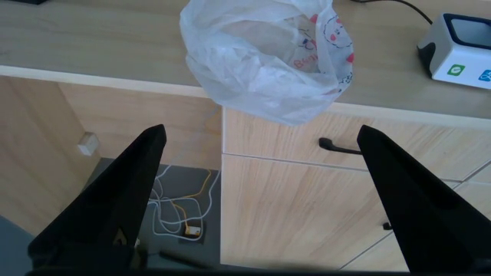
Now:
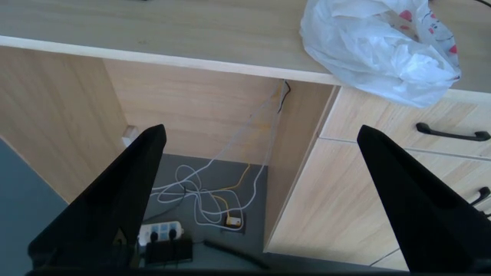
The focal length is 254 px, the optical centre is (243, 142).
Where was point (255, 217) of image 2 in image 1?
[216, 226]
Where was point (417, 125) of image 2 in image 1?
[320, 140]
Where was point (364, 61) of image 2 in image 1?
[218, 75]
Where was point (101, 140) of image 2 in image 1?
[49, 149]
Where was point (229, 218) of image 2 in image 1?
[188, 227]
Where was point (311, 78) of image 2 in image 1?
[184, 92]
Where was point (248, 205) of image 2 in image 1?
[206, 214]
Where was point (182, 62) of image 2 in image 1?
[43, 76]
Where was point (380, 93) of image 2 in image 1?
[245, 110]
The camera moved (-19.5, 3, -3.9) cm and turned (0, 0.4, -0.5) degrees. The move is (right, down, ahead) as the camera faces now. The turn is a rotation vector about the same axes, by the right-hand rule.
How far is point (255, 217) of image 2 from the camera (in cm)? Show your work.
In image 1: (216, 226)
Lens distortion: small
Corrected for the turn = (216, 226) rotated by (0, -0.4, 0.5) degrees = (213, 226)
Disparity in x = 213 - 255 = -42 px
Pixels from centre = 213 - 243 = -30 px
Depth = (focal length * move right - pixels from centre * move ahead) / disparity = (254 * (-19.5) - (-30) * (-3.9)) / (-42) = (-4953 - 117) / (-42) = -5070 / (-42) = 120.7 cm
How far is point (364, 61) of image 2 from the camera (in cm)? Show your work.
In image 1: (218, 75)
Lens distortion: small
Corrected for the turn = (218, 75) rotated by (0, -0.4, 0.5) degrees = (217, 75)
Disparity in x = 217 - 364 = -147 px
Pixels from centre = 217 - 243 = -26 px
Depth = (focal length * move right - pixels from centre * move ahead) / disparity = (254 * (-19.5) - (-26) * (-3.9)) / (-147) = (-4953 - 101.4) / (-147) = -5054.4 / (-147) = 34.4 cm
